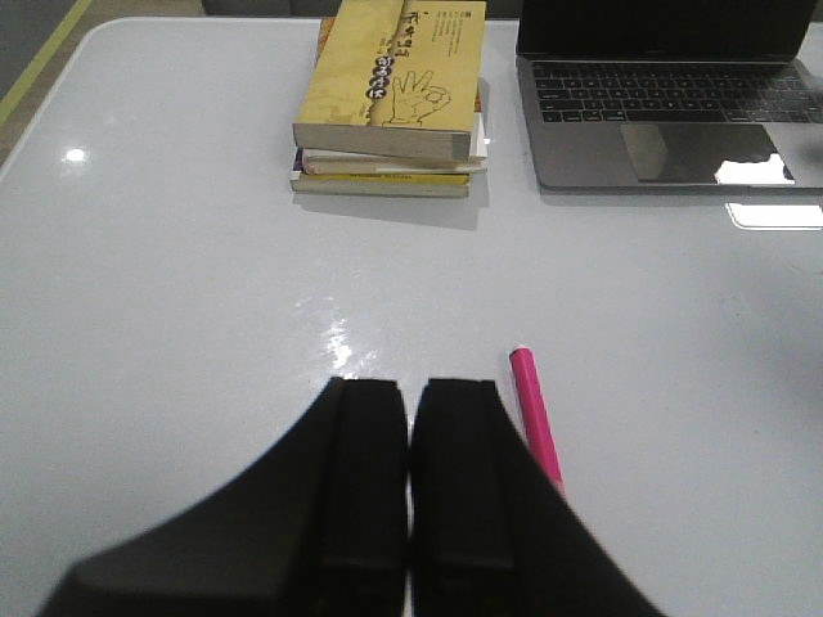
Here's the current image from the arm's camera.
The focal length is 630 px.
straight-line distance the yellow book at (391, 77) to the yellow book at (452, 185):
10.9 centimeters
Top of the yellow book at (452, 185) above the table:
1.6 centimeters
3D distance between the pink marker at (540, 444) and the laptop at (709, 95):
43.3 centimeters
